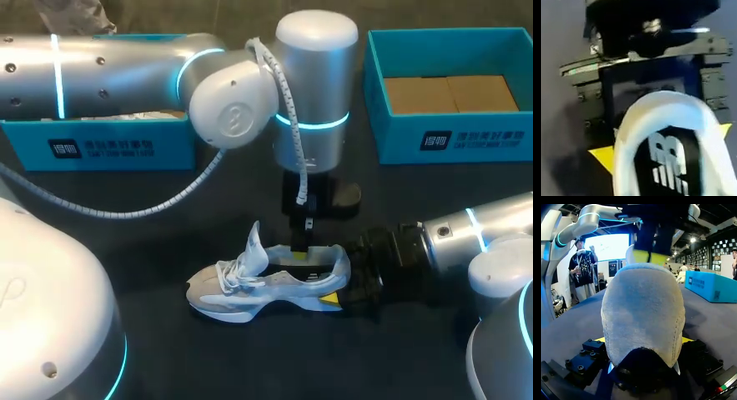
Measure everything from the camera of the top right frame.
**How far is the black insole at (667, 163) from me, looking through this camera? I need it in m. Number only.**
0.161

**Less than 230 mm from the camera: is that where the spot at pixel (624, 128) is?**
Yep

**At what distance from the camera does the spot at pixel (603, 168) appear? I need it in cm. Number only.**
19.7

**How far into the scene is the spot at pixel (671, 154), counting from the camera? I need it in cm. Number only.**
16.1

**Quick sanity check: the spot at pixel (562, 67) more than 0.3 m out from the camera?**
Nope

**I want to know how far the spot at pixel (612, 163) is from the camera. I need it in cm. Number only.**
15.3

